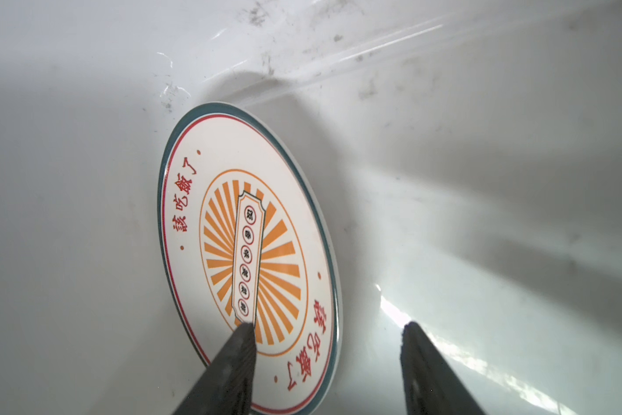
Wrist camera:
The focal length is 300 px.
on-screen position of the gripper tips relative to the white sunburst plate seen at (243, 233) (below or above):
below
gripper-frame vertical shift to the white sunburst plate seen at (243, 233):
down by 26 mm
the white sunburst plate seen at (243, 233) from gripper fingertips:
98 mm
